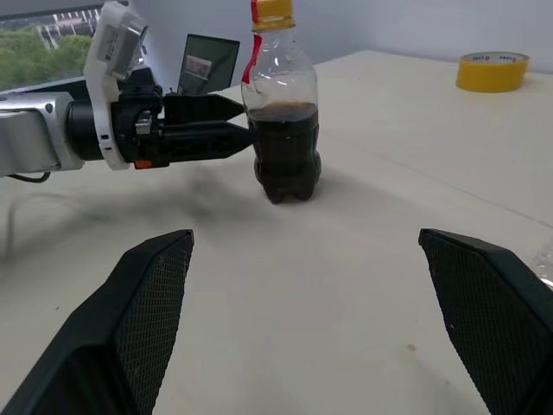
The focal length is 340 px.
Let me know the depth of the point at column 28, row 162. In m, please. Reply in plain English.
In this image, the depth of the point at column 28, row 162 is roughly 0.257 m.
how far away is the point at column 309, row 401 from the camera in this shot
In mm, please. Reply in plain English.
Along the camera's viewing axis, the point at column 309, row 401 is 161 mm out.
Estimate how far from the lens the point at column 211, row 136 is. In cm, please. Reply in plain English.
Relative to the camera, the point at column 211, row 136 sits at a depth of 25.6 cm.
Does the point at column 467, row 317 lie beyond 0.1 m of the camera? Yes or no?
no
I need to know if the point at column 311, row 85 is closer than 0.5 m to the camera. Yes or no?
yes
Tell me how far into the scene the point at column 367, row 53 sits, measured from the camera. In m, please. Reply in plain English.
Measured from the camera, the point at column 367, row 53 is 0.763 m away.
